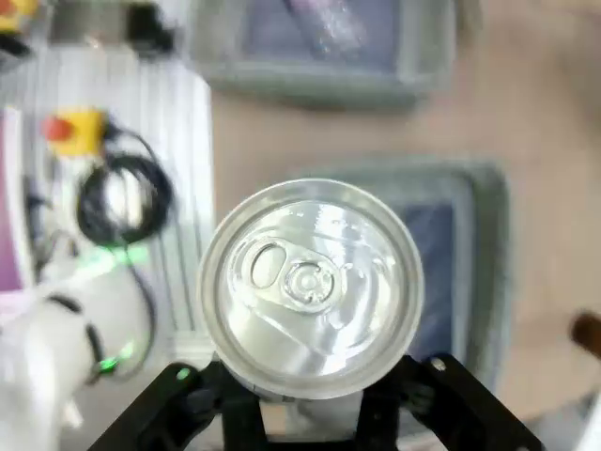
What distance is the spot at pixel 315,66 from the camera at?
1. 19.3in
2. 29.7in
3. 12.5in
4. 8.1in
3. 12.5in
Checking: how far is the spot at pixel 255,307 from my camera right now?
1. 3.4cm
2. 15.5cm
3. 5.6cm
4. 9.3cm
4. 9.3cm
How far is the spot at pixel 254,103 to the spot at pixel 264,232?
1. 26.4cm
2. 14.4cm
1. 26.4cm
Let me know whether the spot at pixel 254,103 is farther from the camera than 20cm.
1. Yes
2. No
1. Yes
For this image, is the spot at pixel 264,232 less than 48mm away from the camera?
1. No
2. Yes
1. No
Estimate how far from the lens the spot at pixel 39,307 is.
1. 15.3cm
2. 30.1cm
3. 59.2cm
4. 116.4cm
2. 30.1cm
